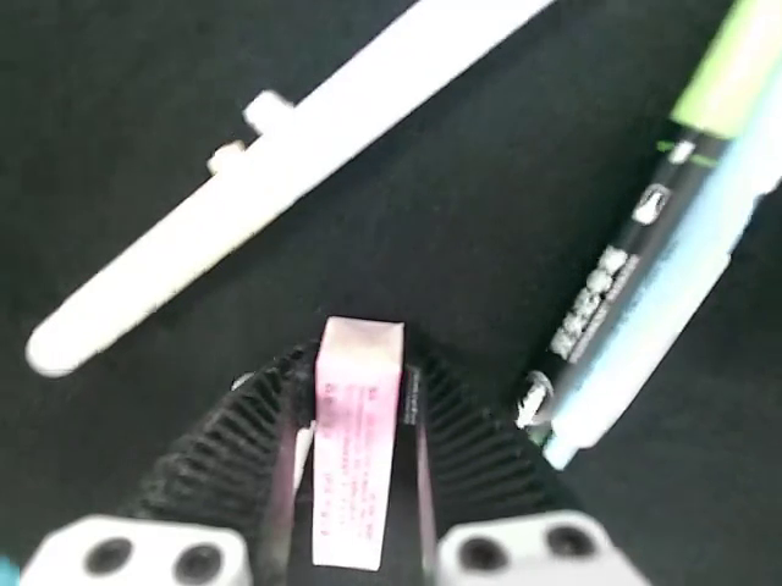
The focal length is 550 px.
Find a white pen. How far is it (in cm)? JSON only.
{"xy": [295, 172], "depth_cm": 9.8}
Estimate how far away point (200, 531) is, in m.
0.078
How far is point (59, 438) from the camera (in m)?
0.144
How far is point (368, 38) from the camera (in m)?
0.095
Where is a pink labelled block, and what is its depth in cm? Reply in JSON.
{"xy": [356, 451], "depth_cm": 12.3}
